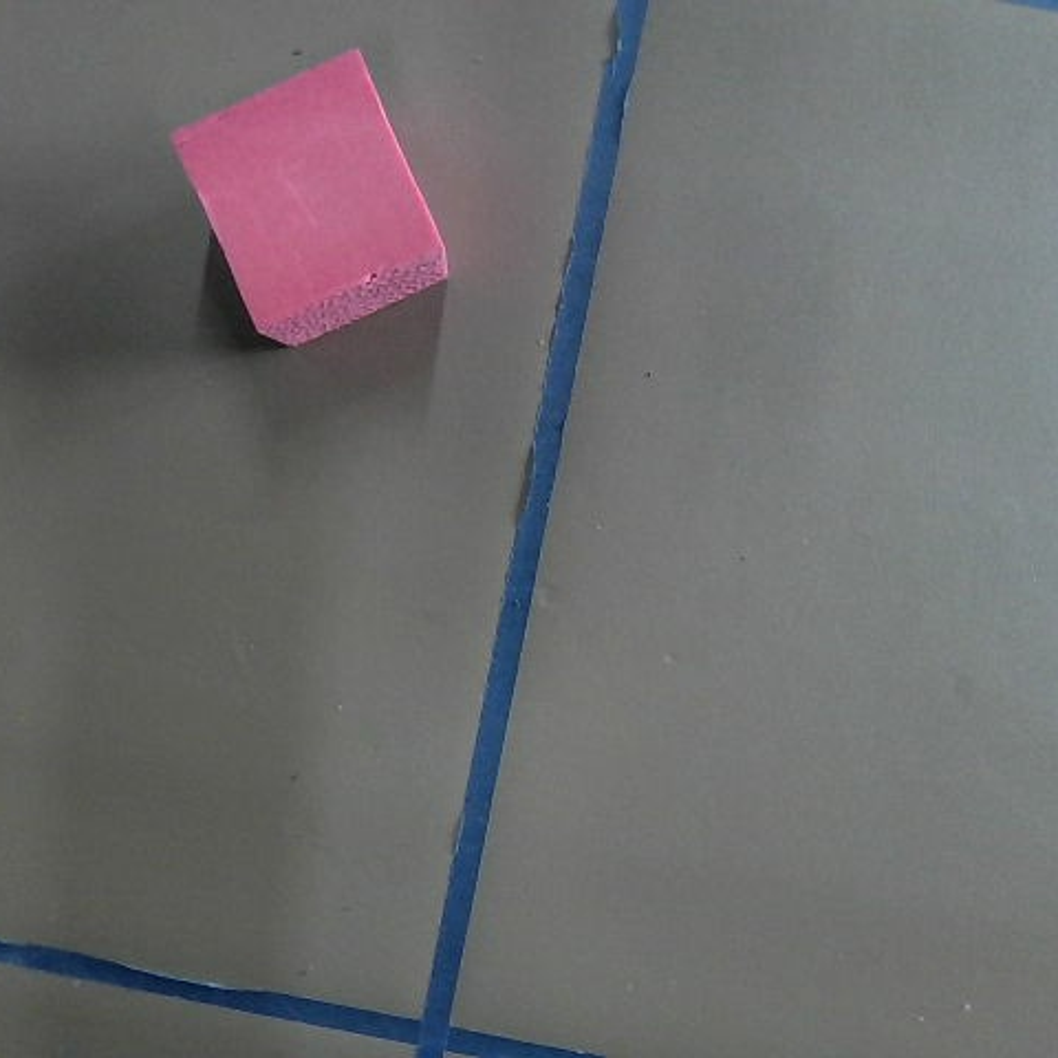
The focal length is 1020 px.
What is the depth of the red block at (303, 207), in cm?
28.9
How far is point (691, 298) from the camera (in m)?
0.347
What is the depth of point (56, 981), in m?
0.375
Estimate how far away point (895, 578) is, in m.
0.352
